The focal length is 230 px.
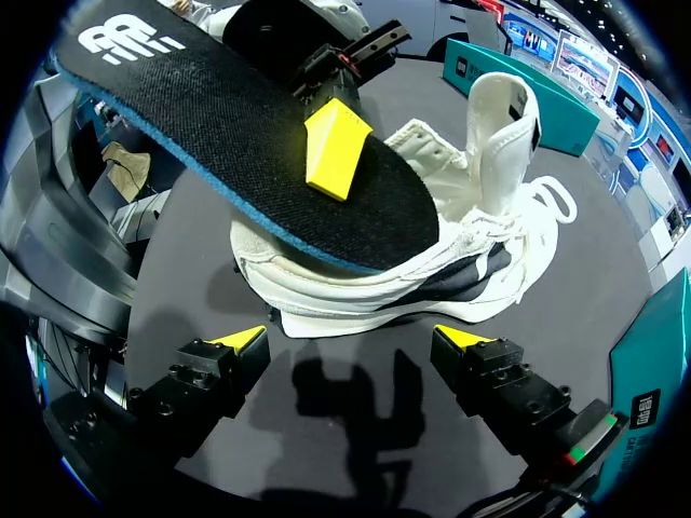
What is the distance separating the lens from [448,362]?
3.32 inches

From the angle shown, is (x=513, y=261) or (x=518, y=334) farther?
(x=518, y=334)

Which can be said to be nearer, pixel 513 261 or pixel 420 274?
pixel 420 274

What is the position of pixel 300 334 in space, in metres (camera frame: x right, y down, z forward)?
(-0.039, 0.067, 0.167)

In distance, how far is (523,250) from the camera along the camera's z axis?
13.6 cm

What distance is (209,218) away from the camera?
0.803 ft

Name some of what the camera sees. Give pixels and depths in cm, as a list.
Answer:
- black insole (243, 135): 6.4 cm

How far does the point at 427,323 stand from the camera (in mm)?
176

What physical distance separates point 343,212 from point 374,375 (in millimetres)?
132

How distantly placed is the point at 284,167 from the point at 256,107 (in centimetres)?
2.9

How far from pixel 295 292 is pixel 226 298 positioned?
4.86 inches

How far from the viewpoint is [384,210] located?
4.25 inches

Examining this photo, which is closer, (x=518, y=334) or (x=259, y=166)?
(x=259, y=166)

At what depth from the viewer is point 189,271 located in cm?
20.8

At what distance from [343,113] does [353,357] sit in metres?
0.164

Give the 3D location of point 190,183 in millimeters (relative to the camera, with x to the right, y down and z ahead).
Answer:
(-251, -101, 286)

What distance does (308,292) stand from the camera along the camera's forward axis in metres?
0.110

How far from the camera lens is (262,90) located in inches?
2.96
